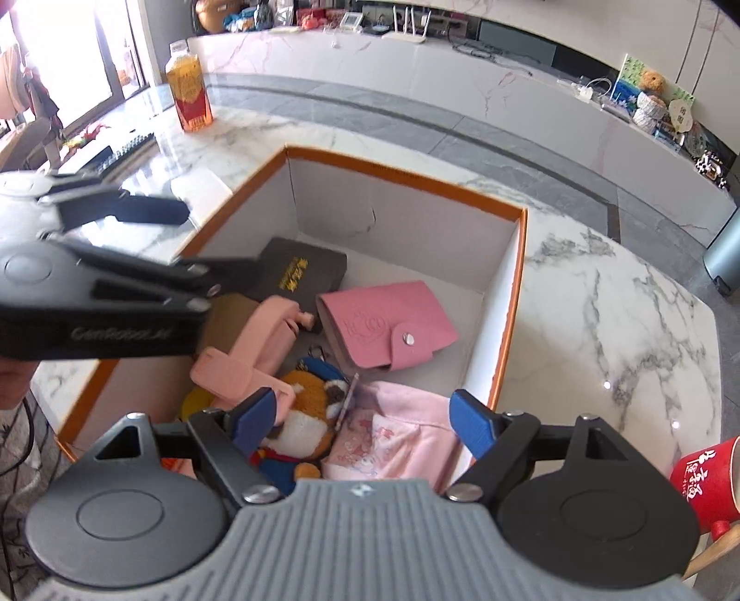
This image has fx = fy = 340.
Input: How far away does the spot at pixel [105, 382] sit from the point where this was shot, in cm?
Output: 16.6 centimeters
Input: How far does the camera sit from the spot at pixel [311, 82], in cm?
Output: 156.3 centimeters
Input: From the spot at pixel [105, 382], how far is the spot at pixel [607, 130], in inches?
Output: 64.6 inches
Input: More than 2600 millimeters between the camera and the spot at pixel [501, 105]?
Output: no
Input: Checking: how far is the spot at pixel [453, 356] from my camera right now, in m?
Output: 0.291 meters
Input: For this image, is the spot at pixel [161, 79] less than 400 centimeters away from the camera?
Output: yes
